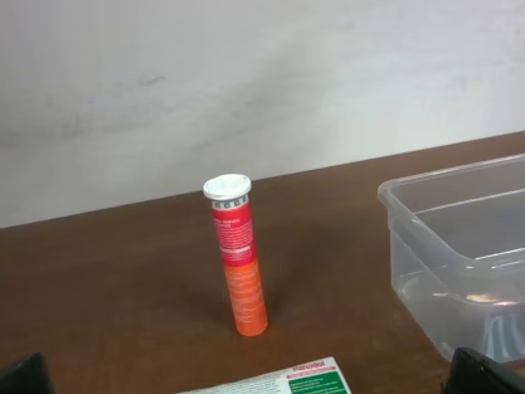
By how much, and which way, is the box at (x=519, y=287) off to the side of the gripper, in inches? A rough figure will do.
right by 6

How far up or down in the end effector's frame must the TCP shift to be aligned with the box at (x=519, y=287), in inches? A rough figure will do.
down by 3

